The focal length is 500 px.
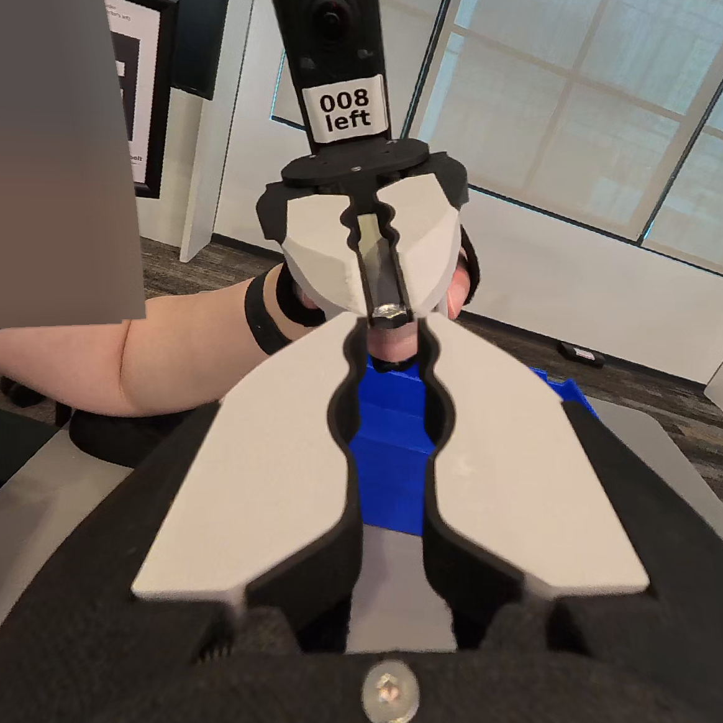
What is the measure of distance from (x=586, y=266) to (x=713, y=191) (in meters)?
0.83

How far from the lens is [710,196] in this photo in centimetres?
276.0

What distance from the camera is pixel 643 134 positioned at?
2.64m

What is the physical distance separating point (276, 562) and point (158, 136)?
0.94m

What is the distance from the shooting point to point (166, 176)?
261.3cm

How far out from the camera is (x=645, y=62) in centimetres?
248.1

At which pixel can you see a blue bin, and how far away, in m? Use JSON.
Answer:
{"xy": [386, 458], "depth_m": 0.396}

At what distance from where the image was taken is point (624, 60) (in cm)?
248.3

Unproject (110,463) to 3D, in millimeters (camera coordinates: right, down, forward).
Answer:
(-202, 82, 434)

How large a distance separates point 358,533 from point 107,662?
3.5 cm

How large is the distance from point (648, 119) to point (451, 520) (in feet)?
10.79

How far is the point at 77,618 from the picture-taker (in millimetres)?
65

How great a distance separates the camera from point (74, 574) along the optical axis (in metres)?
0.07

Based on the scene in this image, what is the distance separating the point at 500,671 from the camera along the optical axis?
0.171 feet

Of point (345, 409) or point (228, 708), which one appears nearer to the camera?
point (228, 708)

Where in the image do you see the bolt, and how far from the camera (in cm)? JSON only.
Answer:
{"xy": [387, 315], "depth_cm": 14.7}

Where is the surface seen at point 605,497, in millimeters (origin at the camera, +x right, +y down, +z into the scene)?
(38, 21, 74)
